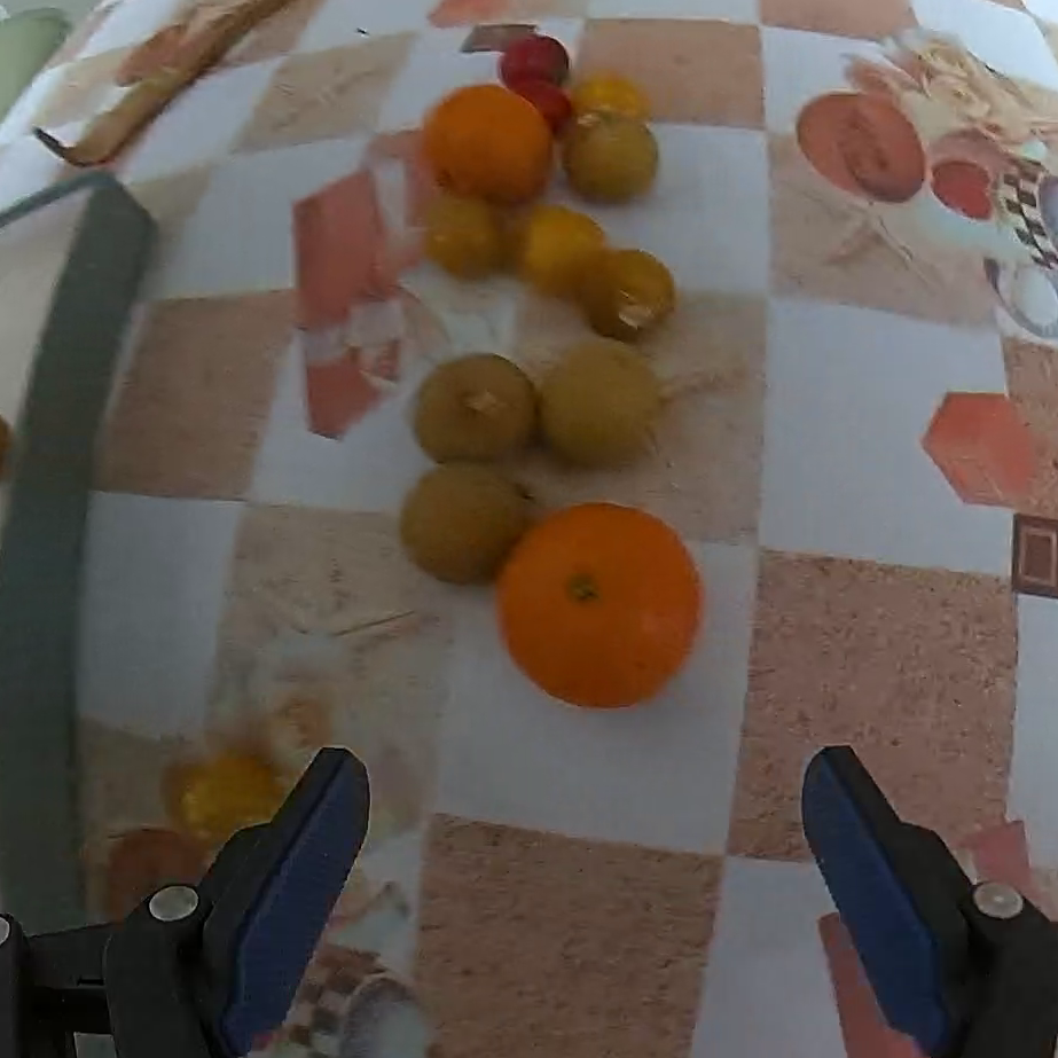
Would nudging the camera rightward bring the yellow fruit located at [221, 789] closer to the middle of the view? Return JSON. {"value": "no"}
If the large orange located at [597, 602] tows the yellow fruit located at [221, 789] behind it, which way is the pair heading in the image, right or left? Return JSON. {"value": "right"}
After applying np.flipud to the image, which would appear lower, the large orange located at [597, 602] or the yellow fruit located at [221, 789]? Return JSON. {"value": "the large orange"}
